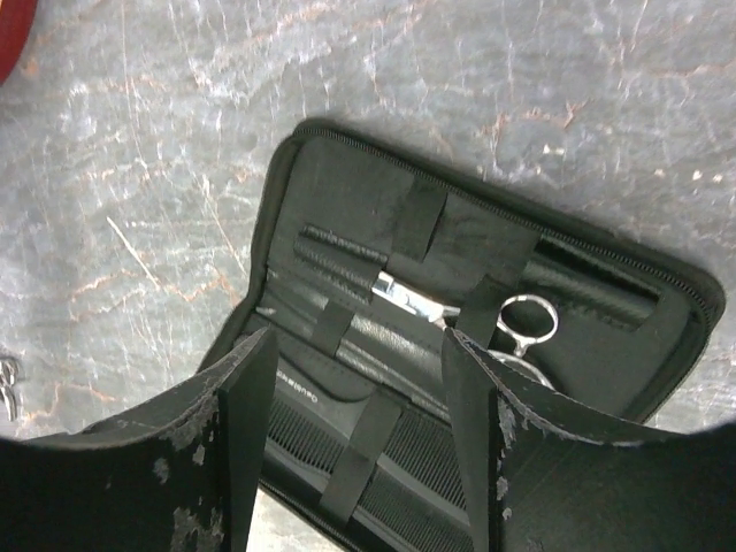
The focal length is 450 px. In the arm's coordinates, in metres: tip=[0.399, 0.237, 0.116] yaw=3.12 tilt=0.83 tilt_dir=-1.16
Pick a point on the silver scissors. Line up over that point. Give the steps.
Silver scissors: pixel (386, 286)
Where the gripper would land: (434, 296)
Gap right in the image ≈ -0.025 m
Gap up in the image ≈ 0.004 m
Image right, in the arm's axes = (cos(yaw), sin(yaw)) = (cos(3.12), sin(3.12)) = (-1.000, 0.022)
Image up, in the arm's axes = (-sin(yaw), cos(yaw)) = (-0.022, -1.000)
Move = gap right × image right + gap up × image up = -0.025 × (-1.000, 0.022) + 0.004 × (-0.022, -1.000) = (0.025, -0.005) m
Goal = tip + move = (0.399, 0.237) + (0.025, -0.005) = (0.424, 0.232) m
Distance to move = √(0.025² + (-0.005)²) = 0.025 m
Lined up to begin with (within 0.02 m)? 0.025 ≥ 0.02, so no
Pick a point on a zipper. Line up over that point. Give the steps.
Zipper: pixel (315, 131)
Where the gripper would land: (434, 296)
Gap right in the image ≈ -0.062 m
Gap up in the image ≈ 0.086 m
Image right, in the arm's axes = (cos(yaw), sin(yaw)) = (cos(3.12), sin(3.12)) = (-1.000, 0.022)
Image up, in the arm's axes = (-sin(yaw), cos(yaw)) = (-0.022, -1.000)
Move = gap right × image right + gap up × image up = -0.062 × (-1.000, 0.022) + 0.086 × (-0.022, -1.000) = (0.060, -0.087) m
Goal = tip + move = (0.399, 0.237) + (0.060, -0.087) = (0.459, 0.150) m
Distance to move = √(0.060² + (-0.087)²) = 0.106 m
Lined up to begin with (within 0.02 m)? 0.106 ≥ 0.02, so no
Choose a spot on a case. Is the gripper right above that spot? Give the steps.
Case: pixel (366, 459)
Where the gripper would land: (434, 296)
Gap right in the image ≈ -0.033 m
Gap up in the image ≈ -0.091 m
Image right, in the arm's axes = (cos(yaw), sin(yaw)) = (cos(3.12), sin(3.12)) = (-1.000, 0.022)
Image up, in the arm's axes = (-sin(yaw), cos(yaw)) = (-0.022, -1.000)
Move = gap right × image right + gap up × image up = -0.033 × (-1.000, 0.022) + (-0.091) × (-0.022, -1.000) = (0.035, 0.090) m
Goal = tip + move = (0.399, 0.237) + (0.035, 0.090) = (0.434, 0.327) m
Distance to move = √(0.035² + 0.090²) = 0.097 m
Lined up (within 0.02 m)? 0.097 ≥ 0.02, so no
